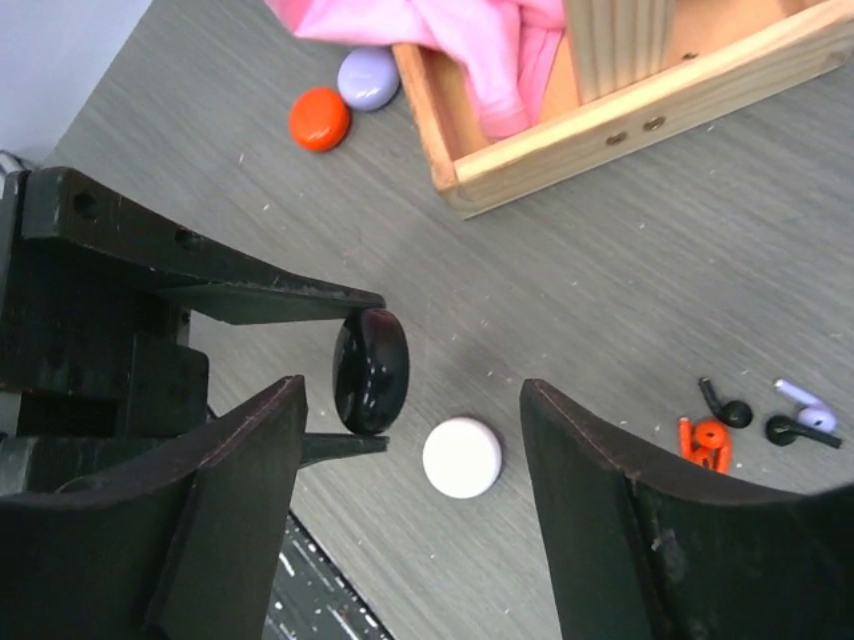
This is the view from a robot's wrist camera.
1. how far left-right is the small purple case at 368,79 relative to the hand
3.5 centimetres left
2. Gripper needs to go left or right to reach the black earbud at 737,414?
right
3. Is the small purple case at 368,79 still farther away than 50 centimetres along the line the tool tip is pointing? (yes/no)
no
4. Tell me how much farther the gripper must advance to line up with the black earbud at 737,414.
approximately 6.1 centimetres
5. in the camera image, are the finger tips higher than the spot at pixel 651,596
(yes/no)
yes
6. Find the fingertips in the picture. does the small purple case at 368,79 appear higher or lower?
higher
